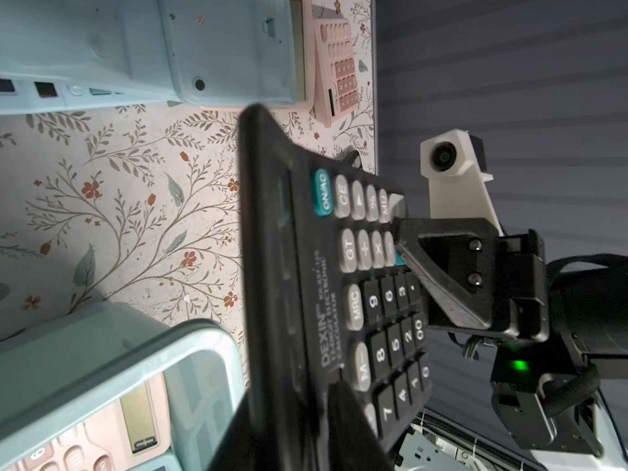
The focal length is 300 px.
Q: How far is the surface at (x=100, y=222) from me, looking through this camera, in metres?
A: 0.233 metres.
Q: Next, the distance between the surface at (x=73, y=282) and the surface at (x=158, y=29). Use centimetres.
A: 19.3 centimetres.
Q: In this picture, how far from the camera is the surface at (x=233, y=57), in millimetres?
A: 249 millimetres.
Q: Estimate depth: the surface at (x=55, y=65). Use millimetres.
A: 152 millimetres.
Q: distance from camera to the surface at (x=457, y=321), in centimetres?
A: 18.9 centimetres.
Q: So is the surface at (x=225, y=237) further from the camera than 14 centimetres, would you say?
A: Yes.
